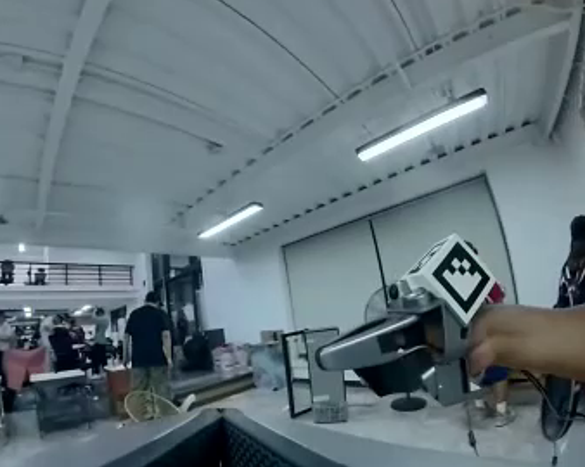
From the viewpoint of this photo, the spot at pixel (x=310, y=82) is 198 centimetres away.
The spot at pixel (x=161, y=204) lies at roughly 314 centimetres from the camera.
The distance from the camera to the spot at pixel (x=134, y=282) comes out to 569 centimetres.
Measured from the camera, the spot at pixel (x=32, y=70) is 99 centimetres away.
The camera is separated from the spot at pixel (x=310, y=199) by 414 centimetres.
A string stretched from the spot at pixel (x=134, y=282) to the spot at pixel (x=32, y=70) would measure 581 centimetres.
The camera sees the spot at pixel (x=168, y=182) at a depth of 272 centimetres.
